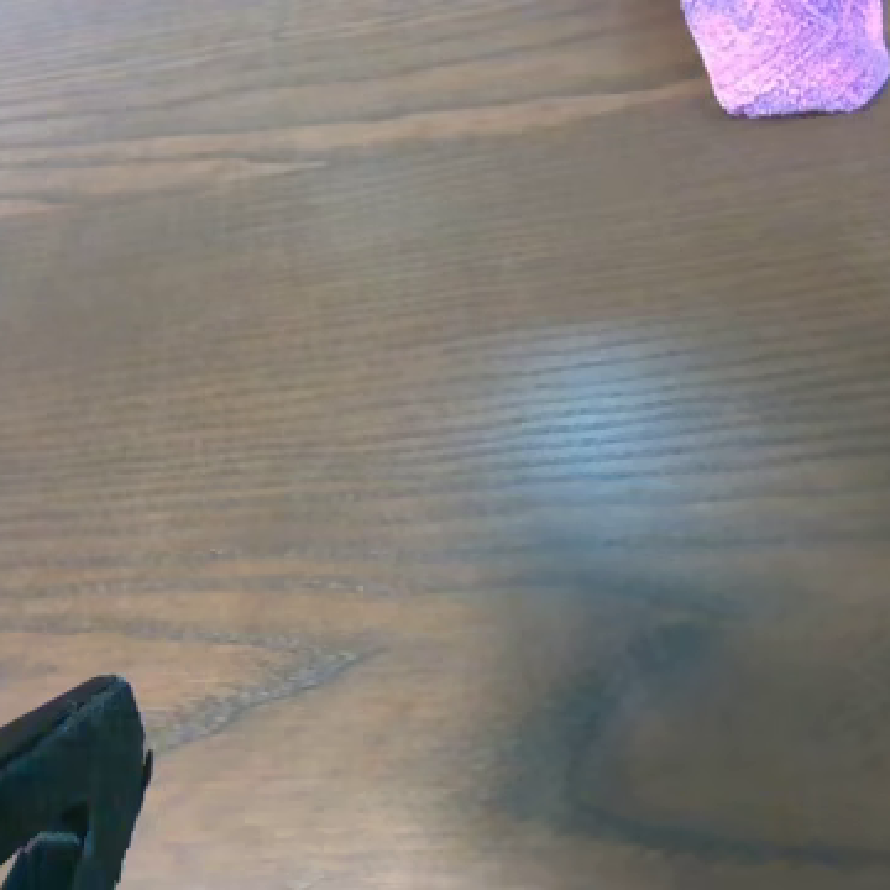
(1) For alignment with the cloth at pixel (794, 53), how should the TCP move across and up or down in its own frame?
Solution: 8.7 cm right and 7.8 cm up
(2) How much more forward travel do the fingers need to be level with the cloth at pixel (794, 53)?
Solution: 20.7 cm
